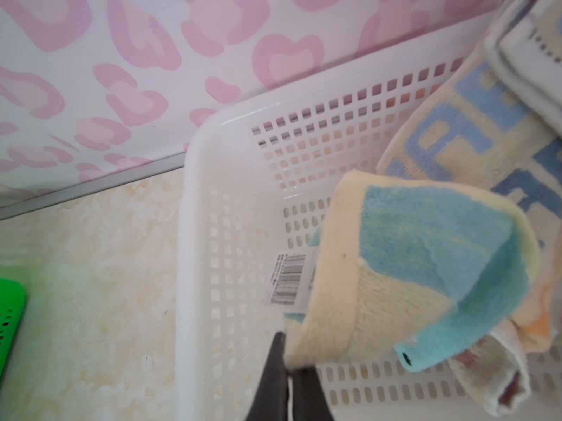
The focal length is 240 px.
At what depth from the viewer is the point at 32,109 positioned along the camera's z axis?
0.266m

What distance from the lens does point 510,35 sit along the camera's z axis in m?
0.117

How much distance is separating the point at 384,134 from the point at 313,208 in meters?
0.093

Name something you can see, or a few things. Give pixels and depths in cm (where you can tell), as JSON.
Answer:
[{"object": "barcode label", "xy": [286, 281]}, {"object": "light blue towel", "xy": [427, 247]}, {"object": "white basket", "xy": [230, 153], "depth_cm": 19.2}]

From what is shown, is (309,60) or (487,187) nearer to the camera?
(487,187)

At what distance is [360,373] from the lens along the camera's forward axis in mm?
193

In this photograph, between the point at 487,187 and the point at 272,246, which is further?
the point at 272,246

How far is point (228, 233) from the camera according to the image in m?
0.180

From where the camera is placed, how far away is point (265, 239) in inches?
8.54

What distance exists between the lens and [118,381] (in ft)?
0.856

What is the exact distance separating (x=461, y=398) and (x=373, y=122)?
8.24 inches

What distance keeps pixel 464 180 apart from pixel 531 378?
0.488 feet

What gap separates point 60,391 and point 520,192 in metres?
0.466

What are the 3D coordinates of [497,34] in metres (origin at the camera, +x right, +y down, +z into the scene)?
(0.115, -0.087, 0.122)

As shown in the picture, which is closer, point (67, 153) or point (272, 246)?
point (272, 246)

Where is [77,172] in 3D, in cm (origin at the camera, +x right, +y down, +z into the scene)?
(-31.3, -5.4, 37.2)

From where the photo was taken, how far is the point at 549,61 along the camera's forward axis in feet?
0.377

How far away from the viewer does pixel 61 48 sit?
0.695ft
